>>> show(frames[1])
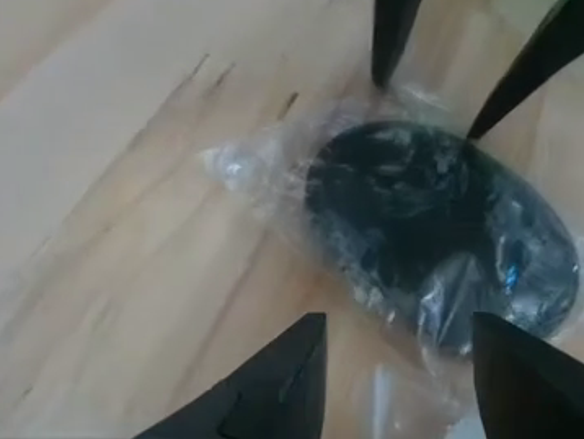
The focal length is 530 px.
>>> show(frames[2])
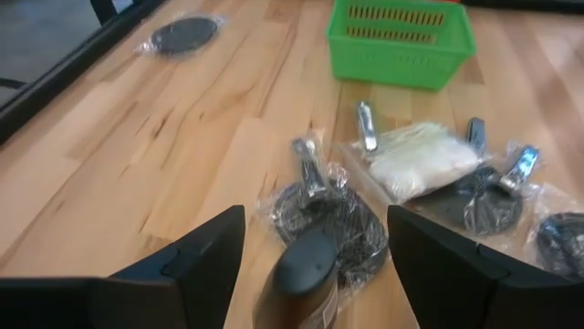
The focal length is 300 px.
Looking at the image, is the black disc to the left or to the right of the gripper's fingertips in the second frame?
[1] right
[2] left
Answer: 2
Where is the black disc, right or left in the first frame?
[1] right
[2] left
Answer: 1
